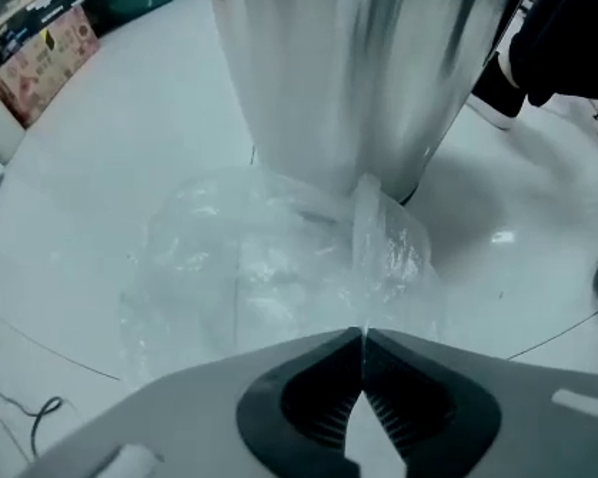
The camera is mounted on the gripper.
the spot at pixel column 418, row 287 depth (from camera): 247 mm
the spot at pixel column 548, row 281 range from camera: 201 mm
depth at the spot at pixel column 289, row 284: 268 mm
est. distance the spot at pixel column 269, row 190 to the spot at pixel column 533, row 166: 535 mm
camera depth of the spot at pixel column 189, row 233: 298 mm
the spot at pixel column 269, row 190 depth from viewpoint: 294 mm
